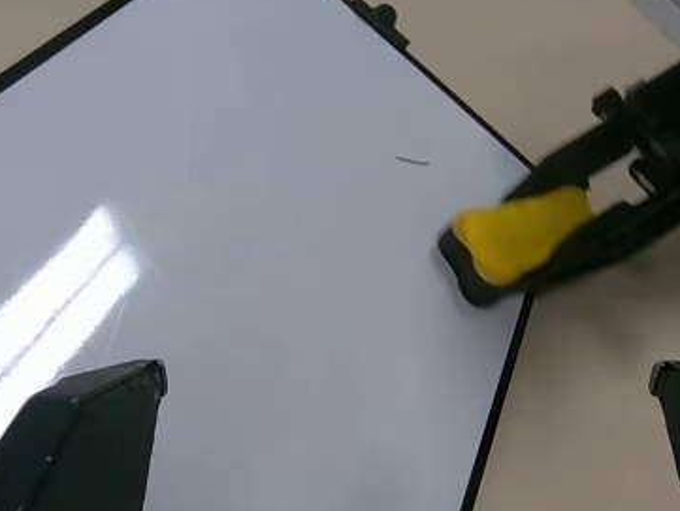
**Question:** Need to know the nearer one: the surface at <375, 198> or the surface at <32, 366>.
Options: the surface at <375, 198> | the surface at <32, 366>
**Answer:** the surface at <32, 366>

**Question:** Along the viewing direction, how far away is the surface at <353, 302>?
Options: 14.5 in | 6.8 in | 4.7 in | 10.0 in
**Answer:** 10.0 in

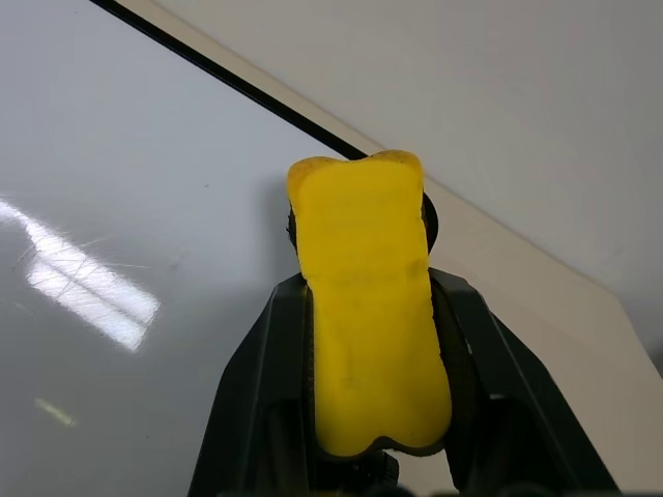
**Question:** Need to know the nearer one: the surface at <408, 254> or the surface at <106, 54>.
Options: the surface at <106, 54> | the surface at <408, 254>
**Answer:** the surface at <408, 254>

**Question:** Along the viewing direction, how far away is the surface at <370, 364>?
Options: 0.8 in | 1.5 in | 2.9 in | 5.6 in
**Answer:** 2.9 in

